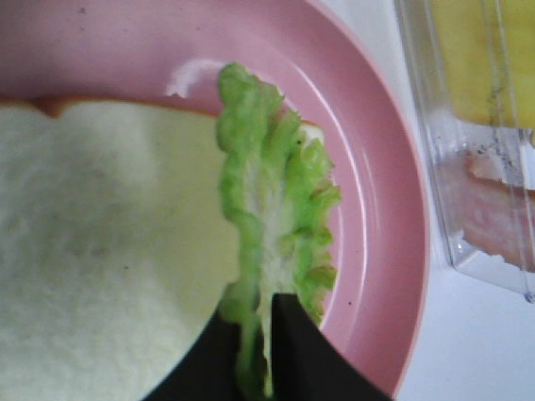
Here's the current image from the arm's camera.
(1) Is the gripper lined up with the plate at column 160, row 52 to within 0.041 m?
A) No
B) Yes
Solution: A)
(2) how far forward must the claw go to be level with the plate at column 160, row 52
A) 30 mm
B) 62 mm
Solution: B)
